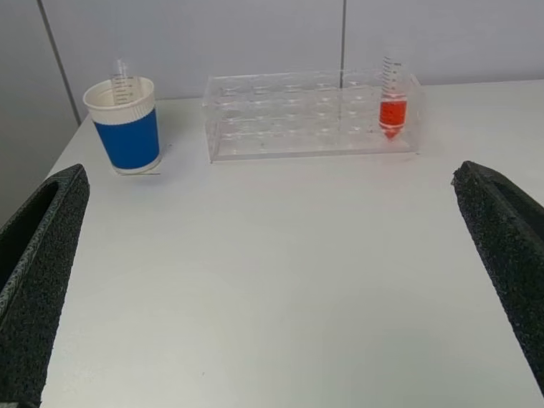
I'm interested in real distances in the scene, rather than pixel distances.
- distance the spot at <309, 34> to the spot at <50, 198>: 58.5 cm
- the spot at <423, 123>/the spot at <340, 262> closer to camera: the spot at <340, 262>
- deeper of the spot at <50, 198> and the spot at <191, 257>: the spot at <191, 257>
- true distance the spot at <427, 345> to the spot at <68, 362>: 27.5 cm
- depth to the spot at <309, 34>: 62.9 cm
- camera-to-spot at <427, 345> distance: 35.4 cm
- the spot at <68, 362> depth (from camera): 35.3 cm
